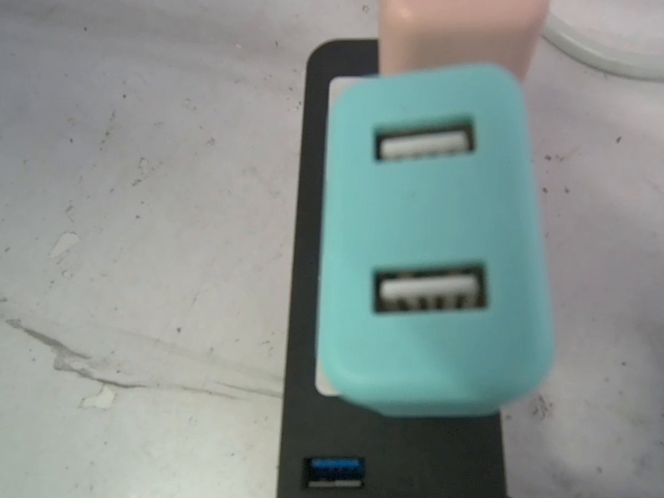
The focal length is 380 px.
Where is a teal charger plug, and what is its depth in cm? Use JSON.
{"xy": [432, 237], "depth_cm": 4.3}
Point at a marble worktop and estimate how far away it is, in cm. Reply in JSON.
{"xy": [35, 213], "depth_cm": 13.7}
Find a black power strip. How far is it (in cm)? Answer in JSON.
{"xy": [403, 438], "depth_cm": 8.2}
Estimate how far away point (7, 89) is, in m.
0.152
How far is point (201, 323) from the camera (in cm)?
12.4
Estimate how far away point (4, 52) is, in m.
0.157
